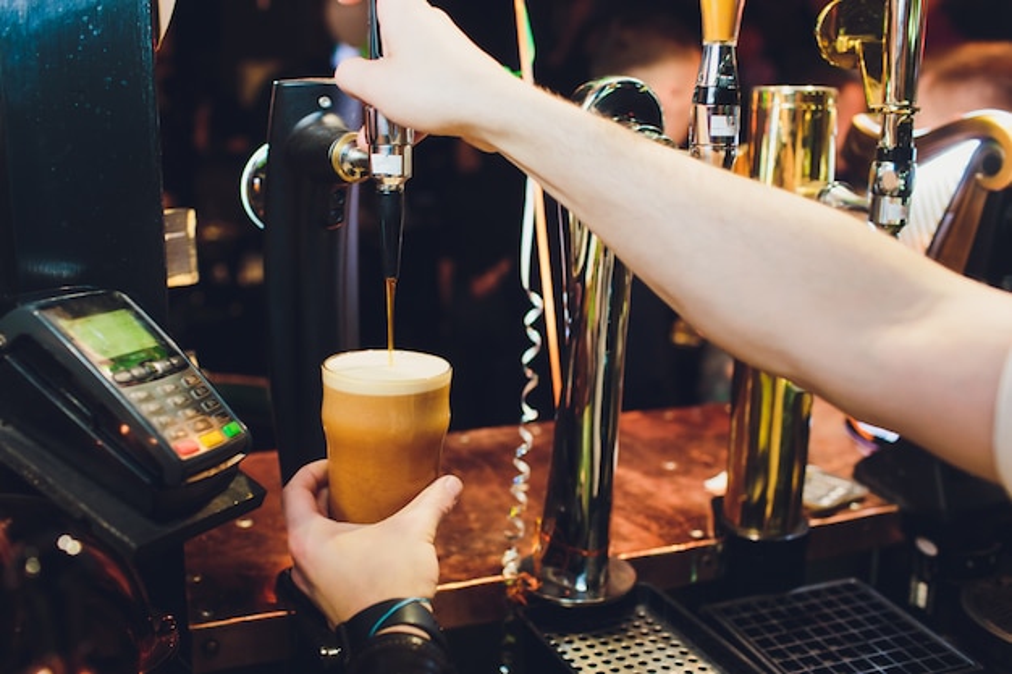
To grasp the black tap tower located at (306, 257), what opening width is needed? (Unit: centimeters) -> 6.9 cm.
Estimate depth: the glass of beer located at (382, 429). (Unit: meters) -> 1.026 m.
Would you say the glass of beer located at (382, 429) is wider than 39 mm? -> Yes.
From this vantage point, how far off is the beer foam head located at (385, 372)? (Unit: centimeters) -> 105.1 cm.
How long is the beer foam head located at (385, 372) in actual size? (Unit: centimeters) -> 8.6 cm.
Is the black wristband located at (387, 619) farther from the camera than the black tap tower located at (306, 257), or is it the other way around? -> The black tap tower.
